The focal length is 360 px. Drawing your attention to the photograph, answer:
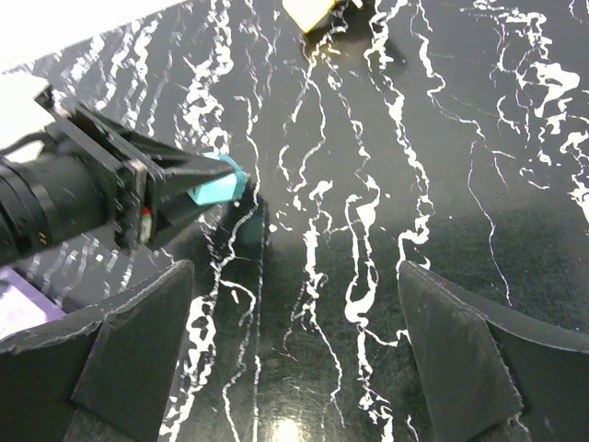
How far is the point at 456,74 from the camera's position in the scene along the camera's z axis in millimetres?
323

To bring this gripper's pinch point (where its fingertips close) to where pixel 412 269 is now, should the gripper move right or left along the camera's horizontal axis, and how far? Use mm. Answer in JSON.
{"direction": "right", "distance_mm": 44}

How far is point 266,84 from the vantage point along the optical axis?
1.320ft

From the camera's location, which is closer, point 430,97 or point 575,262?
point 575,262

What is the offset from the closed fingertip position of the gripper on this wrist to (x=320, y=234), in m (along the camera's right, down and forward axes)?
(0.020, -0.012, 0.143)

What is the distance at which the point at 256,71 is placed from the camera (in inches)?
16.56

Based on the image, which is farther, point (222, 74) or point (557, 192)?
point (222, 74)

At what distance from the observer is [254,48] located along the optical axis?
1.452ft

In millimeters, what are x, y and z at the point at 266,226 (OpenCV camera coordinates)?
(-27, 2, 313)

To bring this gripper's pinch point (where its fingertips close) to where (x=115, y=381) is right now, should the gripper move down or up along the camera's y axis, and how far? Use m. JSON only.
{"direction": "down", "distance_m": 0.019}

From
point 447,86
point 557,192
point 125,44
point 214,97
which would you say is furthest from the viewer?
point 125,44

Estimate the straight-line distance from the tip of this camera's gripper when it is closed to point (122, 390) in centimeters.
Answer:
7.6

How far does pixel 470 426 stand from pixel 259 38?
47.0 cm

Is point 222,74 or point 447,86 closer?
point 447,86

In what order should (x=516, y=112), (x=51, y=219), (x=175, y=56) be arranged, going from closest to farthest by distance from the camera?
(x=51, y=219), (x=516, y=112), (x=175, y=56)

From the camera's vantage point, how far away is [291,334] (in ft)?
0.858

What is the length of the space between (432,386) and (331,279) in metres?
0.160

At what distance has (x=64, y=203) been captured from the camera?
0.216 m

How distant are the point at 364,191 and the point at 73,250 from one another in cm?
31.0

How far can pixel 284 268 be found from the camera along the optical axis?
0.288 metres

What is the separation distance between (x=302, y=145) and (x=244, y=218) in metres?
0.089

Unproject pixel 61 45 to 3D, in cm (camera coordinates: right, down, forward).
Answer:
(-42.6, -32.2, 64.0)

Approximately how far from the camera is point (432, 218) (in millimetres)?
267

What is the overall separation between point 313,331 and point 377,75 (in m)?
0.252

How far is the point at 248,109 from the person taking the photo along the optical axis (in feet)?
1.287

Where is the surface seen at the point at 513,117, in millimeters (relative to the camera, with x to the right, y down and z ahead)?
(171, -85, 283)

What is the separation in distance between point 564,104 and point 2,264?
396mm
